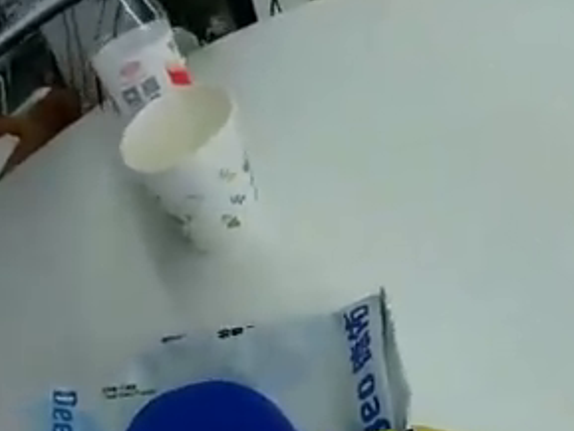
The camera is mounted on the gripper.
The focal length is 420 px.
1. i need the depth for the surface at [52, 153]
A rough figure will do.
17 in.
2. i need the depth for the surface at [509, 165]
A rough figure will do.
10 in.
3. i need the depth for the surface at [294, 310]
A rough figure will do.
9 in.
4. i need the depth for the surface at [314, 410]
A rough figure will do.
7 in.
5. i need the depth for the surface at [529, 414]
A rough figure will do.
6 in.
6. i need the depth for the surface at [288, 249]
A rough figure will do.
10 in.
